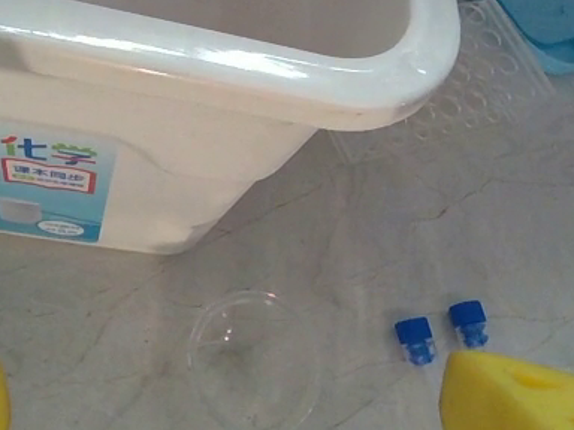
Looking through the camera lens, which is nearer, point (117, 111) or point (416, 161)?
point (117, 111)

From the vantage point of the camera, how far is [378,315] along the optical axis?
0.979ft

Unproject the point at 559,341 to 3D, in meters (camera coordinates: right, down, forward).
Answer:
(0.141, 0.065, 0.330)

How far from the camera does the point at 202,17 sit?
0.332 m

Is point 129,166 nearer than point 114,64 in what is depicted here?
No

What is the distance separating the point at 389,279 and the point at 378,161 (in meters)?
0.068

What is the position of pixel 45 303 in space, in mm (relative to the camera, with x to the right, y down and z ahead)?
(-103, 38, 244)

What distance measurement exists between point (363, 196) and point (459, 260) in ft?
0.200

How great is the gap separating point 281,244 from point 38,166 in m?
0.145

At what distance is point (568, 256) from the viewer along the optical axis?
0.357 m

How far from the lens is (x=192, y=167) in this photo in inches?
6.70

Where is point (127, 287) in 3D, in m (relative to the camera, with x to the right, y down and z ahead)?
(-0.071, 0.032, 0.260)

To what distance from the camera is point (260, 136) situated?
0.152 m

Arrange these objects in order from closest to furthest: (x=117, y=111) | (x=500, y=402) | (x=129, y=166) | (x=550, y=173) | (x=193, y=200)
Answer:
(x=500, y=402)
(x=117, y=111)
(x=129, y=166)
(x=193, y=200)
(x=550, y=173)

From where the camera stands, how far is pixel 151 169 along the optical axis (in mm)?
172

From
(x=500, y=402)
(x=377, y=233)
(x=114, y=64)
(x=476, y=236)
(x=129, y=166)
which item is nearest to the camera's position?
(x=500, y=402)

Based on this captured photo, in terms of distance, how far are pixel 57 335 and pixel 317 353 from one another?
0.382 ft

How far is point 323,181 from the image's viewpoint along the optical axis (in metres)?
0.318

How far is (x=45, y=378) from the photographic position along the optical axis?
0.233 m

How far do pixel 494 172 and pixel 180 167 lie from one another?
247mm

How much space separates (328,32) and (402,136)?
0.582ft

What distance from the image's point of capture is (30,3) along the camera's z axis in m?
0.100
